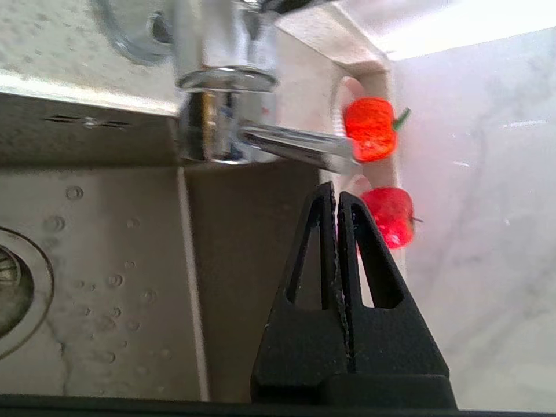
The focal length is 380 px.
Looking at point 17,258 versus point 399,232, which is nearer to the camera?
point 17,258

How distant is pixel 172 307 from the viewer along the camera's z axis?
0.477 meters

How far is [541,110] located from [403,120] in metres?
0.164

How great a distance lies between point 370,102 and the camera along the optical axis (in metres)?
0.472

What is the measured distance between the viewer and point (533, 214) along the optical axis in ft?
1.475

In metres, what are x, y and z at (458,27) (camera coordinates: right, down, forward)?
(0.211, -0.212, 0.429)

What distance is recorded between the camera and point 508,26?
428 mm

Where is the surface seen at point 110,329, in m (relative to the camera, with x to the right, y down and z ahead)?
(-0.176, 0.127, 0.400)

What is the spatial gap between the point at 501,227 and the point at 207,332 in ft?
1.388

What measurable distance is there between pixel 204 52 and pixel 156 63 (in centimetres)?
6.4

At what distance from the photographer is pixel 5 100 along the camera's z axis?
0.162m

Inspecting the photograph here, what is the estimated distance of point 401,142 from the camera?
1.732ft

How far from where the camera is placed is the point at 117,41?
0.638 feet

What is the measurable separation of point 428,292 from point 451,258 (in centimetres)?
5.9

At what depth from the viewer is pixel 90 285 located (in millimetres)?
387

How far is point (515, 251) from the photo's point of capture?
1.514ft

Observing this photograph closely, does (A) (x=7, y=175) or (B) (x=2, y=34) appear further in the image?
(A) (x=7, y=175)

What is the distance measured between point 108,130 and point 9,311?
20.1cm

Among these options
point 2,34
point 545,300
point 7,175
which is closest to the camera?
point 2,34

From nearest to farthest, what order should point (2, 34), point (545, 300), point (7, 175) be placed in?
point (2, 34) < point (7, 175) < point (545, 300)

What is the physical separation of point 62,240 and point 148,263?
0.104 meters

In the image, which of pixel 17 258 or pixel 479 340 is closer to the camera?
pixel 17 258

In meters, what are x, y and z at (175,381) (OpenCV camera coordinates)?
(-0.130, 0.220, 0.477)
